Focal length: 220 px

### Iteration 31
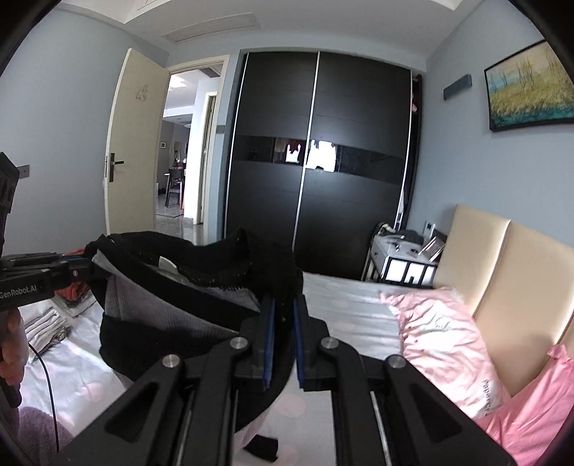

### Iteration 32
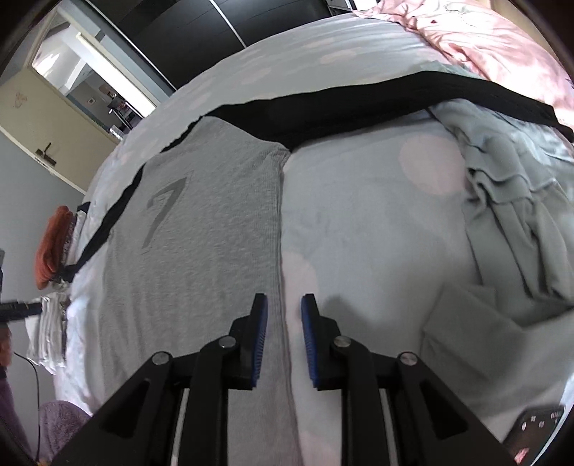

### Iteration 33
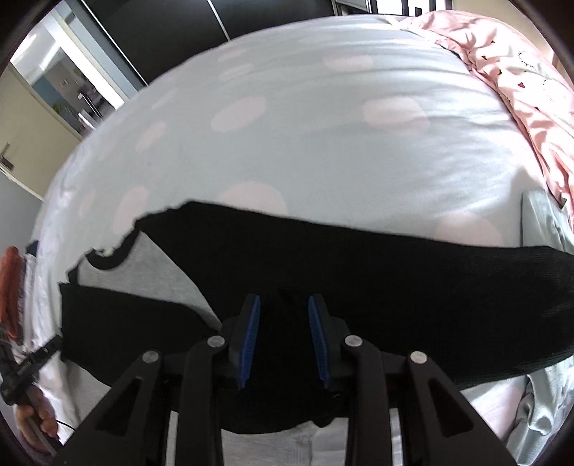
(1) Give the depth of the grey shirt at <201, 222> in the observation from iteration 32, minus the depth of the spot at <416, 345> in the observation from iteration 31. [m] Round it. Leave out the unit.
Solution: -0.3
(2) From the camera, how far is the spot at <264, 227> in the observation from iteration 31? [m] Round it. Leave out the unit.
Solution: 2.0
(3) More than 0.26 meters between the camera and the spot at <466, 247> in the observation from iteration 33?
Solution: no
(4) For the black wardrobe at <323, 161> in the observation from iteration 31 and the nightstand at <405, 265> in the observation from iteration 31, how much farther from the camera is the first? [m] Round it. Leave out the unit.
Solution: 0.6
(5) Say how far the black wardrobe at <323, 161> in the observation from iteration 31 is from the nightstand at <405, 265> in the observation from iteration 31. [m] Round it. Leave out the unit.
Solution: 1.1
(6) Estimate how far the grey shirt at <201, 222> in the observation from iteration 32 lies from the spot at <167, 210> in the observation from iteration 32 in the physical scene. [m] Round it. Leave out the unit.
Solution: 0.1
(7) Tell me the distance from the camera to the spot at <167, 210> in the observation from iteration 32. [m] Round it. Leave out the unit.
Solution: 0.3
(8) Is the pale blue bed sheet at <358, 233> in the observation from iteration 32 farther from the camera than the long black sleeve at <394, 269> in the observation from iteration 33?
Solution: yes
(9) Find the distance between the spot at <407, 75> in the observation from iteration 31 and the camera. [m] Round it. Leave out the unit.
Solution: 1.3
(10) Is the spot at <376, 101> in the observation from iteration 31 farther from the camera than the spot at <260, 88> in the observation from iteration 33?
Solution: yes
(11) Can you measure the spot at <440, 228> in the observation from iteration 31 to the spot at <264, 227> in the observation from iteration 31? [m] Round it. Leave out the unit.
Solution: 1.5
